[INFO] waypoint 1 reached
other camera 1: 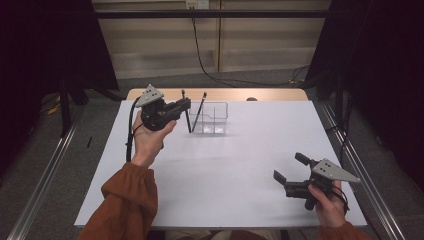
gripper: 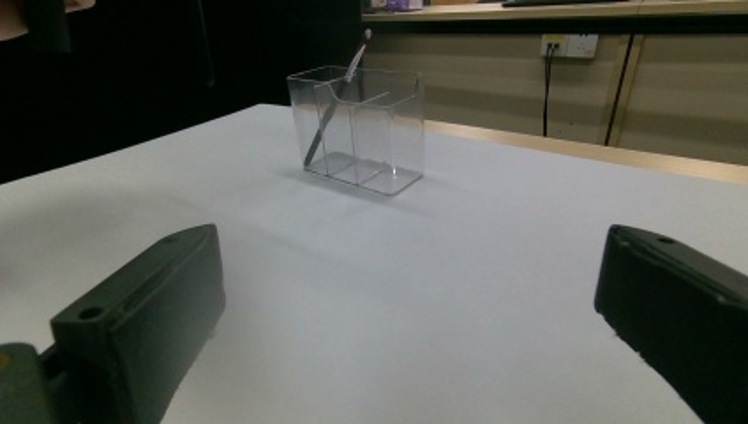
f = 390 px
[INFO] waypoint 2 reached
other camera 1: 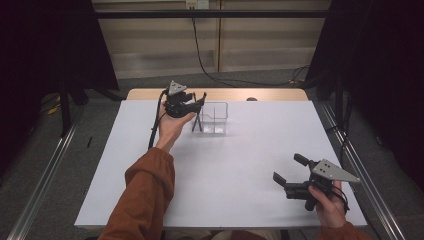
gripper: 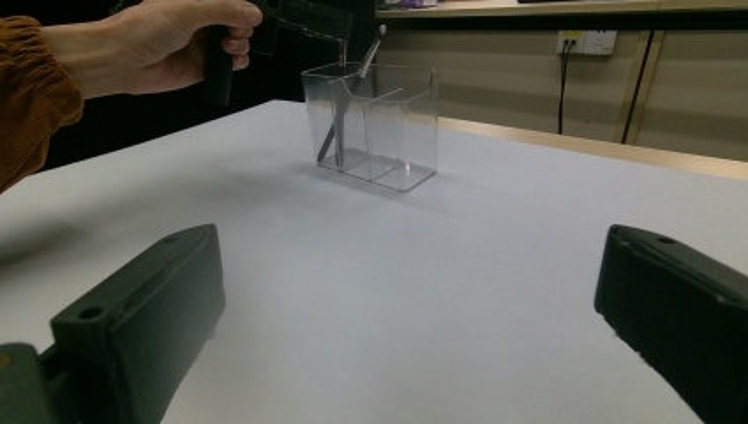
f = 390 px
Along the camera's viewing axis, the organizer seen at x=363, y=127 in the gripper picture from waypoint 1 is 0.339 m out.
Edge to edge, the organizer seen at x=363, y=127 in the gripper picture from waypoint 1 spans 0.129 m.
